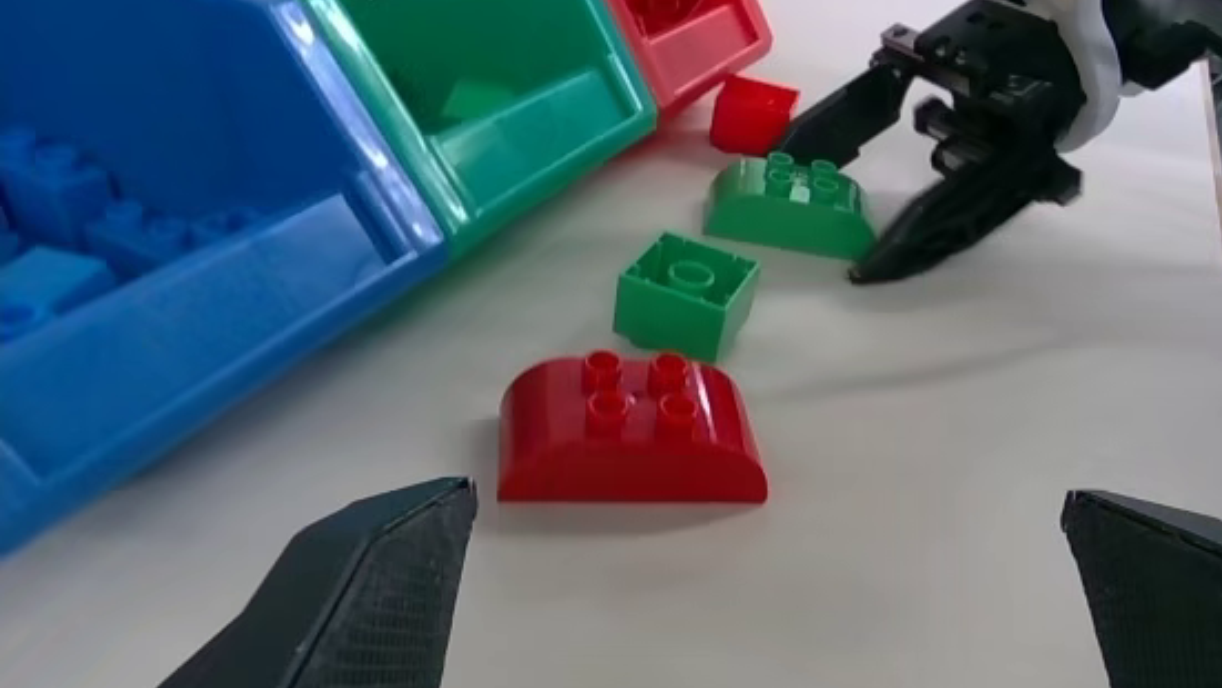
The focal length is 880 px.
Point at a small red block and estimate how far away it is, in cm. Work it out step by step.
Location: (752, 116)
Edges: (714, 109), (786, 126)
Size in the image = √((786 - 714)² + (126 - 109)²) = 74 px
Actual size ≈ 2.9 cm
Distance = focal length · actual size / size in the image = 880 · 2.9 / 74 = 34.5 cm
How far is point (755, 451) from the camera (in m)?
0.208
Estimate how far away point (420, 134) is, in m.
0.223
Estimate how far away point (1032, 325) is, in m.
0.288
